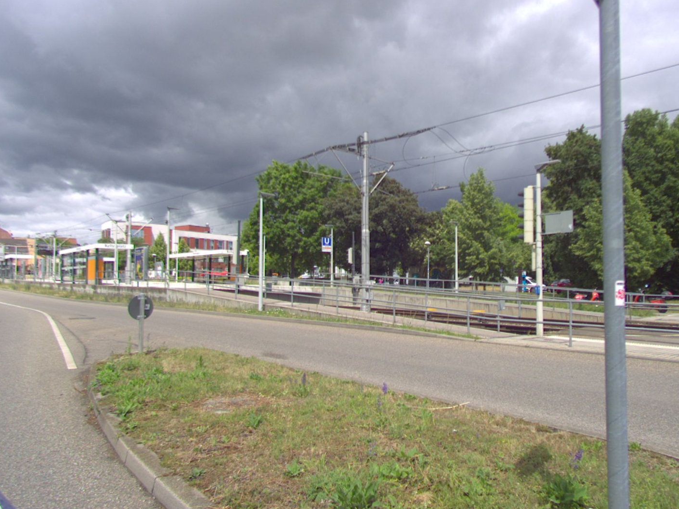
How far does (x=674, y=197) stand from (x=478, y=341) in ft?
90.6

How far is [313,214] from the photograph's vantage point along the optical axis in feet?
147

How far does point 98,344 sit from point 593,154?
3108 cm

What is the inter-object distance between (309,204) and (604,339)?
1745 inches

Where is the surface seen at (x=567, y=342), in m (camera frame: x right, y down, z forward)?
(4.82, 1.80, 9.81)

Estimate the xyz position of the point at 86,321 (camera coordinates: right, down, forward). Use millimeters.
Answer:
(-7931, 2063, 15860)

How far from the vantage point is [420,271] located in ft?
158

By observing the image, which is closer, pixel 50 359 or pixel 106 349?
pixel 50 359

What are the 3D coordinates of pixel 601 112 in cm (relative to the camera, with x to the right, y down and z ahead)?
(104, -55, 185)

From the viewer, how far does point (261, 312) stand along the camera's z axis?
16730 mm

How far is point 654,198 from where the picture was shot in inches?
1153

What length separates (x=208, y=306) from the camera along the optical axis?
1940cm

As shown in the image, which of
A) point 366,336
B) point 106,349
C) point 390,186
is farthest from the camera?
point 390,186

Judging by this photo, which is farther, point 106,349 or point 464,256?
point 464,256

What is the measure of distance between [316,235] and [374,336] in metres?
33.9

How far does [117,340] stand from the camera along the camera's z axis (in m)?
11.0

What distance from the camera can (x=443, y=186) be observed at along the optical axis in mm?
20800

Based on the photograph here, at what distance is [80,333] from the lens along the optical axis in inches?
492

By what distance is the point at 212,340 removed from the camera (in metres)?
10.8

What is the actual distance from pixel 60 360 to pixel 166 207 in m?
17.7

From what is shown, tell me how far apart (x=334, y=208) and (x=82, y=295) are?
701 inches

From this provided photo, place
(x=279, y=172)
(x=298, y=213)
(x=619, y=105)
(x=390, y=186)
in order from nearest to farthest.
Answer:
(x=619, y=105) → (x=390, y=186) → (x=298, y=213) → (x=279, y=172)

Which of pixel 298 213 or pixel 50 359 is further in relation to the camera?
pixel 298 213
